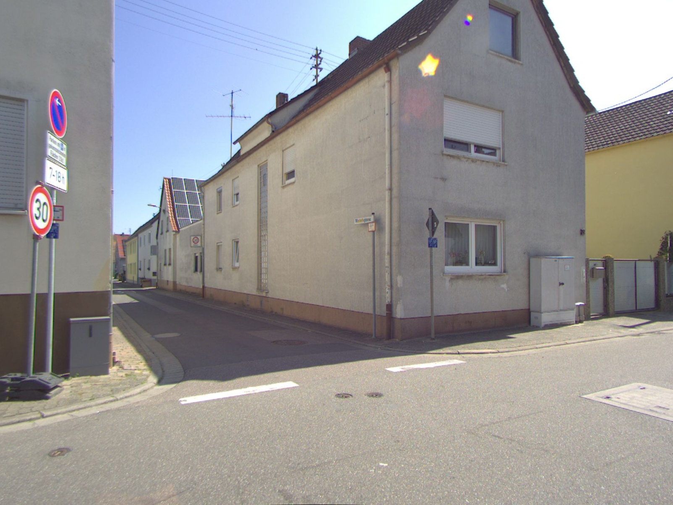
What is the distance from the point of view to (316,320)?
11.9 metres

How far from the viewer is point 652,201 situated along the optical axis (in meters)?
17.3

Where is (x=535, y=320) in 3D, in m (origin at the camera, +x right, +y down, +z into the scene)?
(5.09, 1.66, 10.85)

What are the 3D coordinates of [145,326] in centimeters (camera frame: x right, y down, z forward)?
(-514, 191, 1089)

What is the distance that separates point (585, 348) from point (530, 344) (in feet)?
2.99

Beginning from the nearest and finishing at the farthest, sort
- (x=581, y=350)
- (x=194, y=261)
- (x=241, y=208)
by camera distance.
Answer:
1. (x=581, y=350)
2. (x=241, y=208)
3. (x=194, y=261)

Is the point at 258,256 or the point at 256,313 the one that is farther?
the point at 258,256

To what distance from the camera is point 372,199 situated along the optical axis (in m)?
9.62

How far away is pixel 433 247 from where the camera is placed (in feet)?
31.2

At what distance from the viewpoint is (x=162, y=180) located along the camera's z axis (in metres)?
34.1

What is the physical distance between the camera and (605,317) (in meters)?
12.3

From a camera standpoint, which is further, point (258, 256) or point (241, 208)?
point (241, 208)

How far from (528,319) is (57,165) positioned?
423 inches

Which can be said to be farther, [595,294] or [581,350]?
[595,294]

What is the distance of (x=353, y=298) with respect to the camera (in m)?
10.2

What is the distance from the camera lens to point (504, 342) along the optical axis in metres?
8.41

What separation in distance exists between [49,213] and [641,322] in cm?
1366

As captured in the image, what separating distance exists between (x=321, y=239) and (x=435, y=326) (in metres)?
3.94

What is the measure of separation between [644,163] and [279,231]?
15.2 meters

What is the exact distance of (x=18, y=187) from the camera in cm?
547

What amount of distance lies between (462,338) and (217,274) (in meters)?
14.3

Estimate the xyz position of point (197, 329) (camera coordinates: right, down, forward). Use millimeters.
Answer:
(-3560, 1891, 10469)

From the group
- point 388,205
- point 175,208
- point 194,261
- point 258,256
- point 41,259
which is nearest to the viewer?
point 41,259
